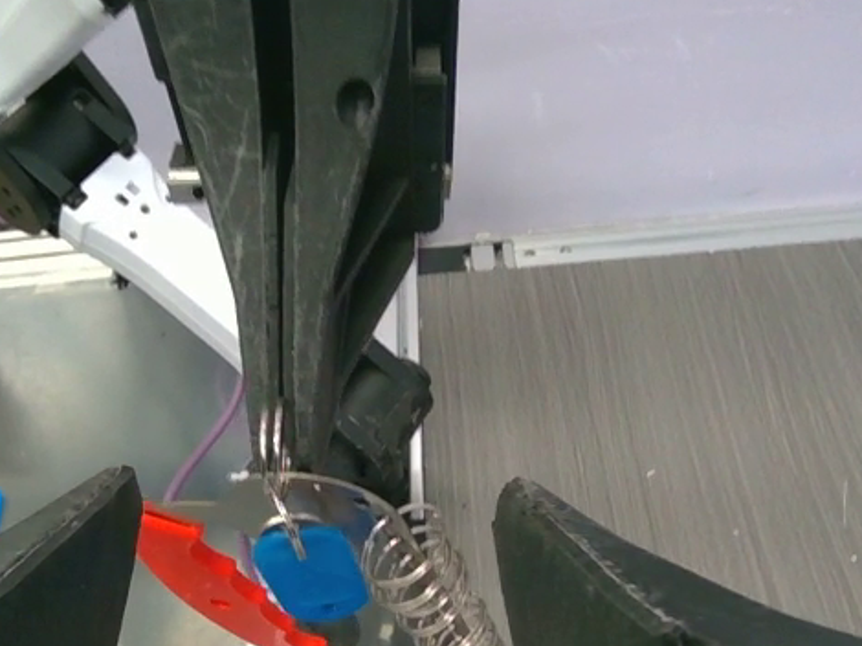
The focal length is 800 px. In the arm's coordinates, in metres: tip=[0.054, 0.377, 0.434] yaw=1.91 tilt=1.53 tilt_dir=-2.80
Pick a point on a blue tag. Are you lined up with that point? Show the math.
Blue tag: pixel (314, 584)
Where the gripper would land if lowered straight down: (339, 567)
Gap right in the picture ≈ -0.007 m
Gap up in the picture ≈ -0.001 m
Picture right, in the arm's axes = (cos(yaw), sin(yaw)) = (cos(1.91), sin(1.91)) = (-0.333, 0.943)
Picture up, in the arm's axes = (-sin(yaw), cos(yaw)) = (-0.943, -0.333)
Move = gap right × picture right + gap up × picture up = -0.007 × (-0.333, 0.943) + (-0.001) × (-0.943, -0.333) = (0.003, -0.006) m
Goal = tip + move = (0.054, 0.377) + (0.003, -0.006) = (0.057, 0.371) m
Distance to move = √(0.003² + (-0.006)²) = 0.007 m
Lined up (within 0.02 m)? 0.007 < 0.02, so yes
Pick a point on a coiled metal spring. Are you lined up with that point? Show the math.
Coiled metal spring: pixel (428, 580)
Where the gripper would land if lowered straight down: (339, 567)
Gap right in the picture ≈ 0.019 m
Gap up in the picture ≈ 0.008 m
Picture right, in the arm's axes = (cos(yaw), sin(yaw)) = (cos(1.91), sin(1.91)) = (-0.333, 0.943)
Picture up, in the arm's axes = (-sin(yaw), cos(yaw)) = (-0.943, -0.333)
Move = gap right × picture right + gap up × picture up = 0.019 × (-0.333, 0.943) + 0.008 × (-0.943, -0.333) = (-0.014, 0.015) m
Goal = tip + move = (0.054, 0.377) + (-0.014, 0.015) = (0.040, 0.392) m
Distance to move = √((-0.014)² + 0.015²) = 0.021 m
Lined up (within 0.02 m)? 0.021 ≥ 0.02, so no
